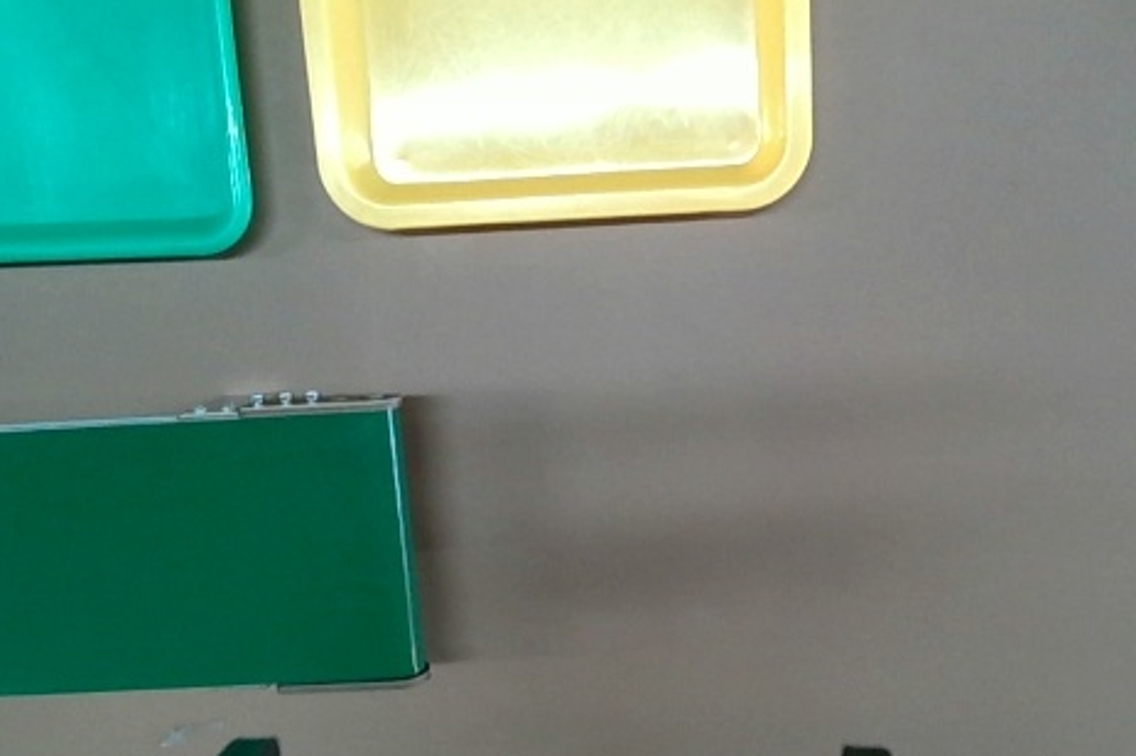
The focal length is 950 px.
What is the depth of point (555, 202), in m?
0.52
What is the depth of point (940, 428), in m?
0.56
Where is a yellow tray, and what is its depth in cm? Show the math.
Pixel: (558, 20)
Opposite edges: (305, 30), (808, 30)
Size in pixels = 808 − 305 = 503 px
Physical size ≈ 26.4 cm
Depth = focal length × physical size ÷ size in pixels = 950 × 26.4 ÷ 503 = 49.9 cm
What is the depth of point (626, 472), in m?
0.57
